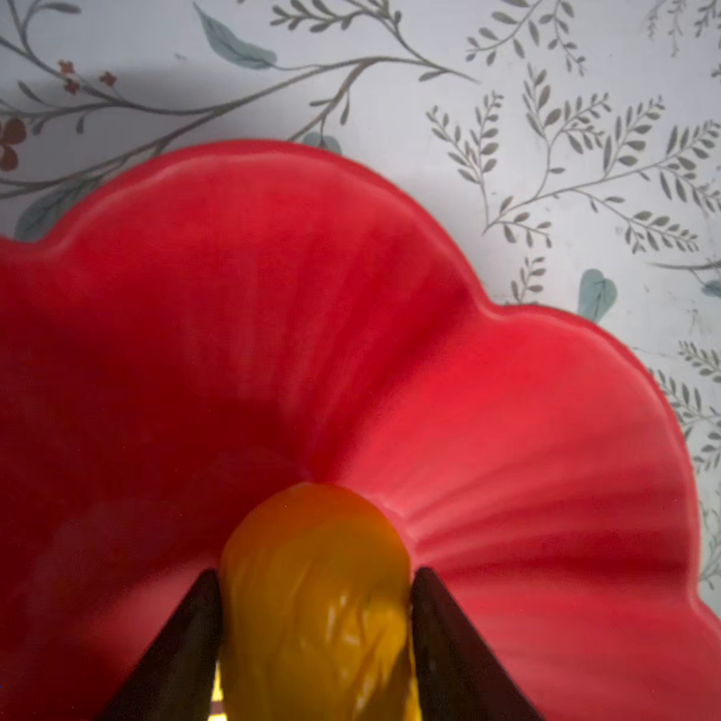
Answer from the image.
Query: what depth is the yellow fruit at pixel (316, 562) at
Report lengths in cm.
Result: 7.9cm
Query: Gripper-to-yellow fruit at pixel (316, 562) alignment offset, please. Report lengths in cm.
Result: Right by 0.0cm; up by 1.9cm
